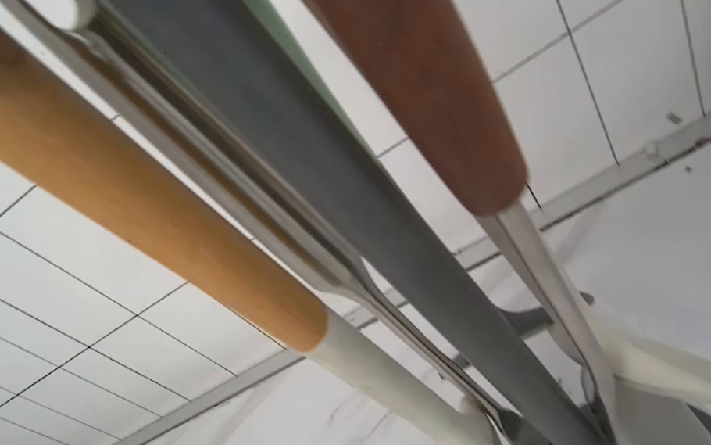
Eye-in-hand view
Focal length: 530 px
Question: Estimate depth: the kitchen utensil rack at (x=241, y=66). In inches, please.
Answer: It's about 3.8in away.

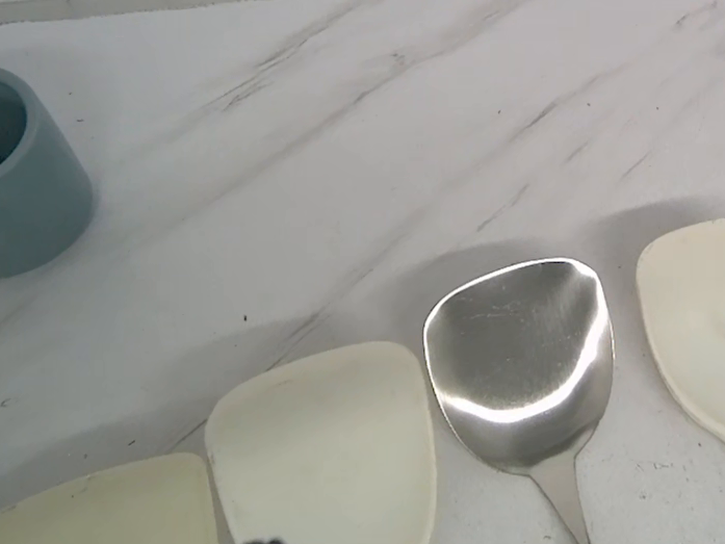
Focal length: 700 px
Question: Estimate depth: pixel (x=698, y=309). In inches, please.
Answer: It's about 14.3in away.

